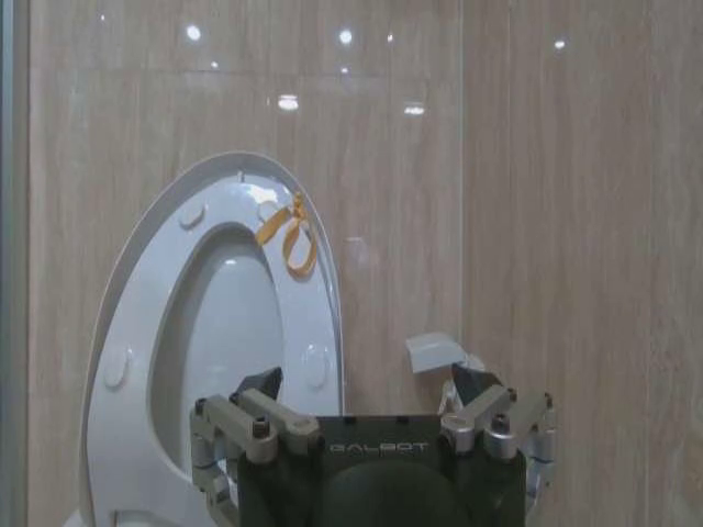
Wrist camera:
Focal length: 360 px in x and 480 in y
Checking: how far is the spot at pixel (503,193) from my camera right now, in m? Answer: about 0.64 meters
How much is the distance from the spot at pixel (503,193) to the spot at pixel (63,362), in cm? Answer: about 100 centimeters
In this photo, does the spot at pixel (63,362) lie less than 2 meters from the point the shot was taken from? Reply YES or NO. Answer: YES
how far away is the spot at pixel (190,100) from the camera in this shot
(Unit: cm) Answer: about 85 centimeters
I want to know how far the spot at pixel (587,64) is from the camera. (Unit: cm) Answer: about 42 centimeters
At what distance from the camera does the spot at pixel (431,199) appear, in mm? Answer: about 857 millimeters
